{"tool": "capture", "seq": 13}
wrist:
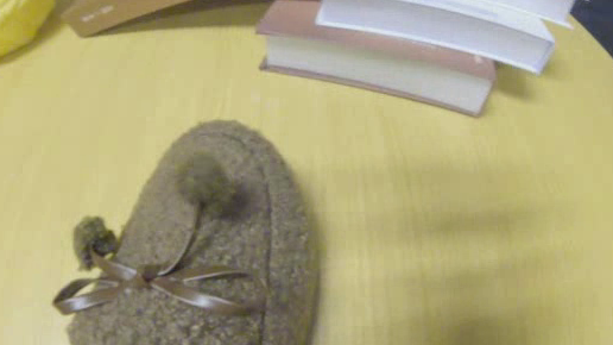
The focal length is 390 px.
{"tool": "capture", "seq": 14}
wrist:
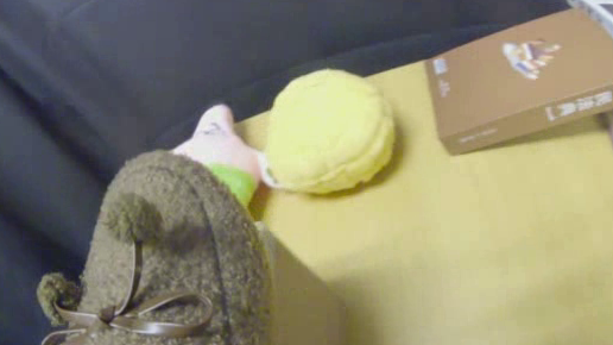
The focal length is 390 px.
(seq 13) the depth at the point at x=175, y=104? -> ~0.270 m.
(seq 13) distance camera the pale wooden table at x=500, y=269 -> ~0.203 m.
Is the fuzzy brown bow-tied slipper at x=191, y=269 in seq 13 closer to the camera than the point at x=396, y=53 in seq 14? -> Yes.
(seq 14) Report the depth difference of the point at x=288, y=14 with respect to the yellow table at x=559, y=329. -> ~0.370 m.
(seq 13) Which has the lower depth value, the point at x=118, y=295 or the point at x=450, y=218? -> The point at x=118, y=295.
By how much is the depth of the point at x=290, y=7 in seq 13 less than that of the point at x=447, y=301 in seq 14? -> 0.063 m.
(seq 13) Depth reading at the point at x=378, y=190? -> ~0.231 m.
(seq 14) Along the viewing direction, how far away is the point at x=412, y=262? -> ~0.382 m.
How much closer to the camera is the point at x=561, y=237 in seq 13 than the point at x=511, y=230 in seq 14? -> 0.143 m.
